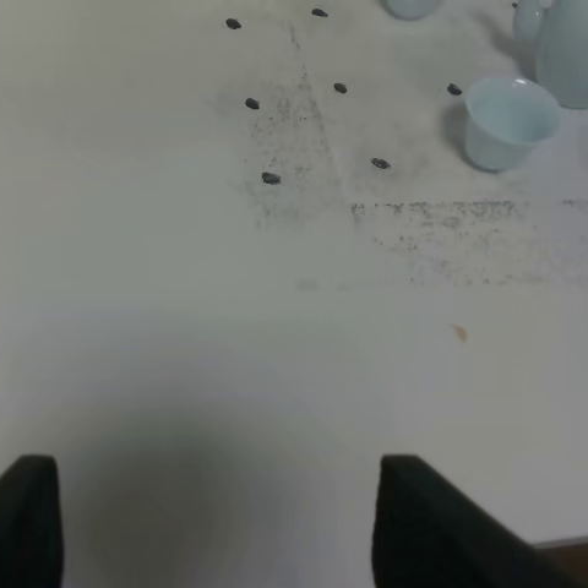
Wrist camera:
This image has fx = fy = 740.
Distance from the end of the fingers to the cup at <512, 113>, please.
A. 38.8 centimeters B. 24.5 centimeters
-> A.
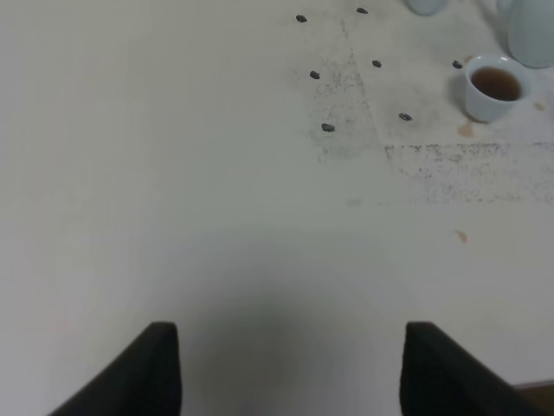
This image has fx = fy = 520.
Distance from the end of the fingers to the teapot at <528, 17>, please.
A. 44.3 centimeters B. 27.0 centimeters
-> A.
